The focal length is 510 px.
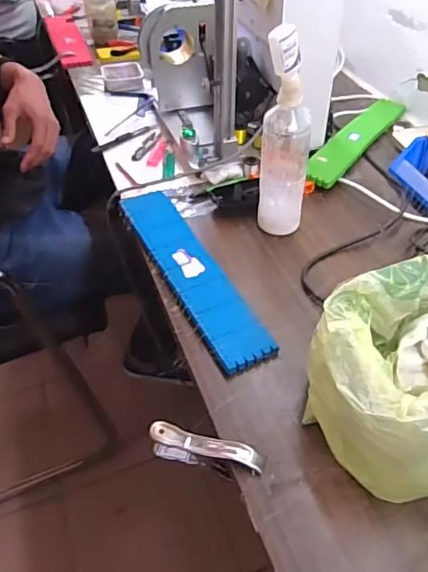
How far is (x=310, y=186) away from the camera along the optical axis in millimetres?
793

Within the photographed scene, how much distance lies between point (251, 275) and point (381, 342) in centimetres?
21.3

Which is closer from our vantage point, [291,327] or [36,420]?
[291,327]

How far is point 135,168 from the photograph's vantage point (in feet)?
2.759

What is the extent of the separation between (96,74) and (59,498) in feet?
2.914

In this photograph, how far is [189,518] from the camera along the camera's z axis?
1125mm

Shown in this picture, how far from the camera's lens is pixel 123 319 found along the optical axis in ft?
4.241

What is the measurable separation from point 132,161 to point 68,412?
2.472ft

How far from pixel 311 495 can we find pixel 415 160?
559 millimetres

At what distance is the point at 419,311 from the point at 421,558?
0.221 meters

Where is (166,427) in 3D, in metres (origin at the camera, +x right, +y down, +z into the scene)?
(-0.046, 0.139, 0.523)

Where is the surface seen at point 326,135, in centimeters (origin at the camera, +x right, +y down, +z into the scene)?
(19.3, -25.6, 85.4)

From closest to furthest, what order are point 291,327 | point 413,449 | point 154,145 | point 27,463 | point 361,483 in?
1. point 413,449
2. point 361,483
3. point 291,327
4. point 154,145
5. point 27,463

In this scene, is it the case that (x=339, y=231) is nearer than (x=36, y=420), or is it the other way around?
(x=339, y=231)

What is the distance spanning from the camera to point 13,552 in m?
1.073

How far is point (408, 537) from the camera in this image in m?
0.446

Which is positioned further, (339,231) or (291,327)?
(339,231)

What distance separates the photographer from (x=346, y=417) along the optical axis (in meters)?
0.449

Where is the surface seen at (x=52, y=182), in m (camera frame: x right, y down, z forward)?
(-0.310, -0.201, 1.007)

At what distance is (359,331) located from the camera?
0.469 metres

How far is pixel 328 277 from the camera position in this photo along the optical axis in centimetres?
66.5

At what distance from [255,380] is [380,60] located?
774 mm

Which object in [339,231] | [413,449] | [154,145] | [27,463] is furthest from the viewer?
[27,463]
